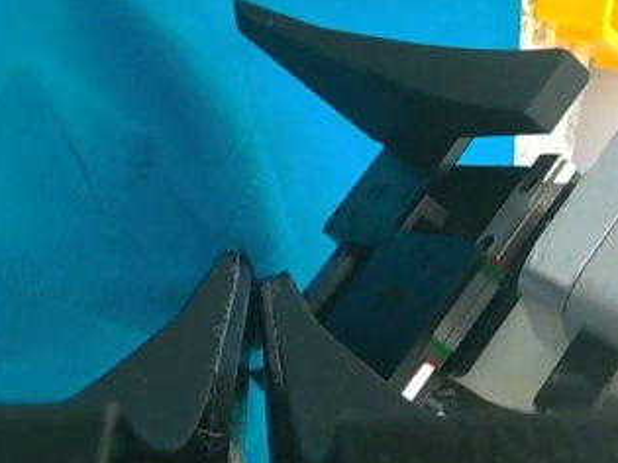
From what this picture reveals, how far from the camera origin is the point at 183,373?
0.09m

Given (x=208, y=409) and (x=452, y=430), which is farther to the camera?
(x=208, y=409)

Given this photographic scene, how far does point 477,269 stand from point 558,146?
63.8 centimetres

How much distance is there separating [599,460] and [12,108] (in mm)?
195

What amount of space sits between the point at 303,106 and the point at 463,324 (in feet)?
0.67

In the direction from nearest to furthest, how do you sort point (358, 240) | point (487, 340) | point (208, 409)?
1. point (208, 409)
2. point (487, 340)
3. point (358, 240)

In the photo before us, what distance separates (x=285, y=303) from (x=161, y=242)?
0.07m

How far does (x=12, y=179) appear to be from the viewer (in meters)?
0.20

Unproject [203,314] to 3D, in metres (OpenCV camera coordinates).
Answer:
(-0.015, 0.012, 0.108)

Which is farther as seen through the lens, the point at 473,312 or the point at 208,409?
the point at 473,312

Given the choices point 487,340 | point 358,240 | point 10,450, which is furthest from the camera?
point 358,240

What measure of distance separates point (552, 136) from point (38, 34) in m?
0.64

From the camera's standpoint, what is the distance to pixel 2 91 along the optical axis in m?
0.20

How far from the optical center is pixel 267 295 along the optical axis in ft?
0.39

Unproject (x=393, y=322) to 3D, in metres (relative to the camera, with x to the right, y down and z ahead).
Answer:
(0.021, 0.022, 0.194)

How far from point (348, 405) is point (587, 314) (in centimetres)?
8.3

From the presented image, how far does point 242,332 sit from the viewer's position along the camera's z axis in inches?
4.00

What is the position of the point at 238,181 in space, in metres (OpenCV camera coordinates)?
(-0.015, -0.011, 0.160)

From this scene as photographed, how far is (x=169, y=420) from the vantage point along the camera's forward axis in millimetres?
73

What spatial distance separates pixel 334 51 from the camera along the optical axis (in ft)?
0.76

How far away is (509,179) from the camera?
0.22 metres

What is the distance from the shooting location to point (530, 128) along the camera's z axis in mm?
196
